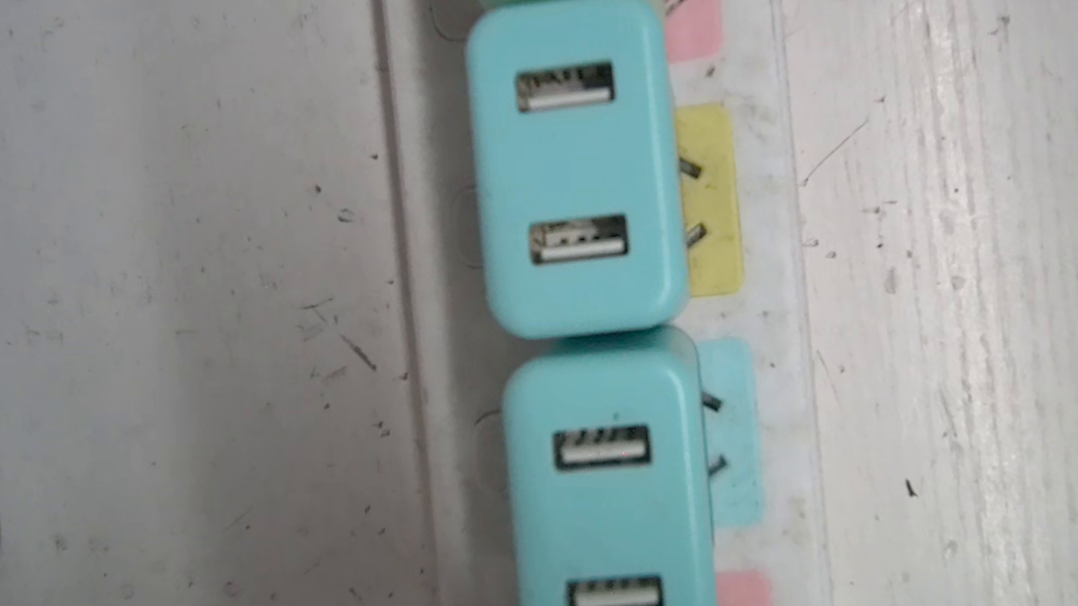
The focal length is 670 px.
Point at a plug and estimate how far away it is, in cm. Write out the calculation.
Position in the image: (571, 105)
Edges: (477, 174), (678, 156)
Size in the image = sqrt((678 - 477)^2 + (174 - 156)^2) = 202 px
True size ≈ 2.5 cm
Distance = focal length * true size / size in the image = 670 * 2.5 / 202 = 8.3 cm
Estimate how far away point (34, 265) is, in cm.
17.4
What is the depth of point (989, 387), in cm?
15.3
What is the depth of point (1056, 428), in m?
0.152
